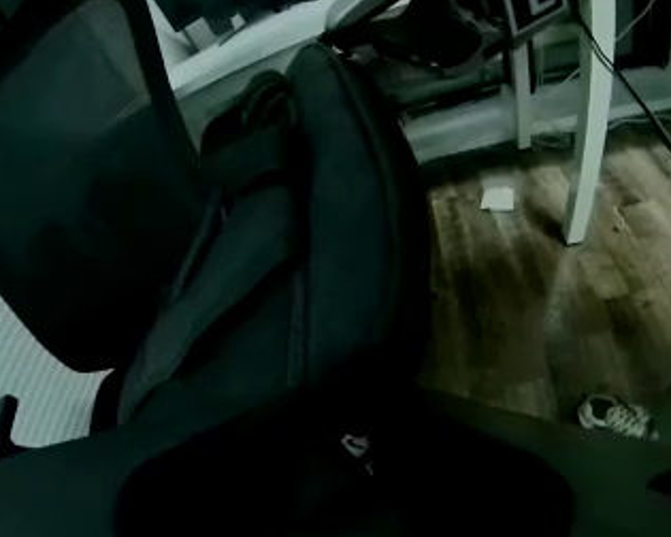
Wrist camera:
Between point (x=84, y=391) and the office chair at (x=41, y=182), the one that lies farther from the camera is point (x=84, y=391).
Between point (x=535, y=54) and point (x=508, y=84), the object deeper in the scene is point (x=508, y=84).
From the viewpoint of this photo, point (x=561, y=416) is 0.66 metres away.
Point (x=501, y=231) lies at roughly 1.04 metres from the camera.
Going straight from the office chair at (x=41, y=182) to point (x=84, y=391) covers 0.56 metres.
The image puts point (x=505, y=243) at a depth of 1.00 metres.
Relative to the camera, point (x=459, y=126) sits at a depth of 1.32 metres.
